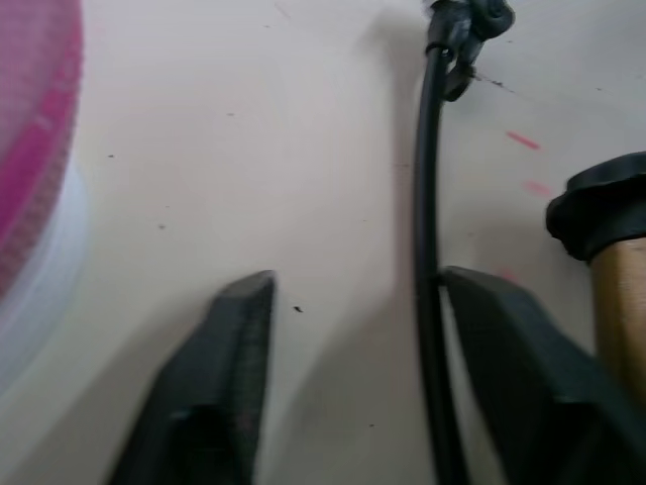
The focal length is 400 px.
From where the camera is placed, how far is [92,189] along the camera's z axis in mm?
109

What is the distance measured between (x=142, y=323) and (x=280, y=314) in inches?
1.27

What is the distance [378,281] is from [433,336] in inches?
0.79

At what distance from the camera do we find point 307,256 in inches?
4.16

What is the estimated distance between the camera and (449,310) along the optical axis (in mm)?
99

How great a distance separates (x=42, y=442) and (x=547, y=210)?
12.9cm

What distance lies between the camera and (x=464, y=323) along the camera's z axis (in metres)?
0.084

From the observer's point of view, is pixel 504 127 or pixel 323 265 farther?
pixel 504 127

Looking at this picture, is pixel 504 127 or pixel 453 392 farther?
pixel 504 127

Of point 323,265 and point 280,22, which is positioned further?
point 280,22

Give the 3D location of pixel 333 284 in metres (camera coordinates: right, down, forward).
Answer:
(0.001, 0.011, 0.103)

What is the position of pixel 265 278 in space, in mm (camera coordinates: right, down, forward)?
(-13, 8, 85)

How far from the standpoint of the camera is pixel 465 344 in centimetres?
8.3

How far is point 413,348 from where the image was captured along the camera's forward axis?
9.8 cm

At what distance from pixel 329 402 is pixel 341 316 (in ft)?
0.066

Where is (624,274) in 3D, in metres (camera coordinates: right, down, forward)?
(0.064, 0.008, 0.088)

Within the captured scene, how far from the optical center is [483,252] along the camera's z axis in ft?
0.368

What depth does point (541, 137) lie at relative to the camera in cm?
13.7

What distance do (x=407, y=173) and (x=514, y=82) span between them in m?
0.064

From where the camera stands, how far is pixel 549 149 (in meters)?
0.135
